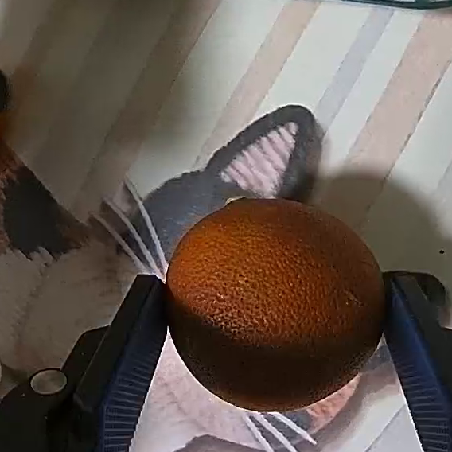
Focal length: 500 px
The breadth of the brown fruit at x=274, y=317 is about 5 centimeters.
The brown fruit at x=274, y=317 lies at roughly 10 centimeters from the camera.
